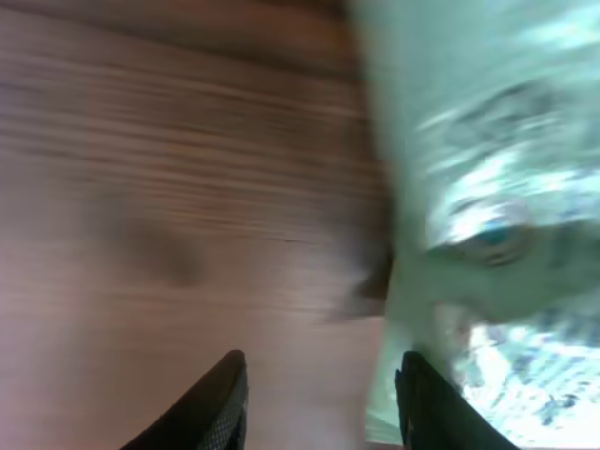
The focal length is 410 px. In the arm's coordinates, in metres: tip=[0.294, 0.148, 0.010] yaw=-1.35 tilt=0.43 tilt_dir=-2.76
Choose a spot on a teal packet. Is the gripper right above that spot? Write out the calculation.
Teal packet: at (550, 213)
Where the gripper would land: (315, 299)
Offset right in the image ~ 0.048 m
Offset up in the image ~ 0.034 m
Image right, in the arm's axes = (cos(yaw), sin(yaw)) = (cos(-1.35), sin(-1.35)) = (0.219, -0.976)
Image up, in the arm's axes = (-sin(yaw), cos(yaw)) = (0.976, 0.219)
Move = offset right * image right + offset up * image up = 0.048 * (0.219, -0.976) + 0.034 * (0.976, 0.219) = (0.044, -0.039) m
Goal = tip + move = (0.294, 0.148) + (0.044, -0.039) = (0.338, 0.109) m
Length of the move = sqrt(0.044**2 + (-0.039)**2) = 0.059 m
Lined up (within 0.02 m)? 0.059 >= 0.02, so no
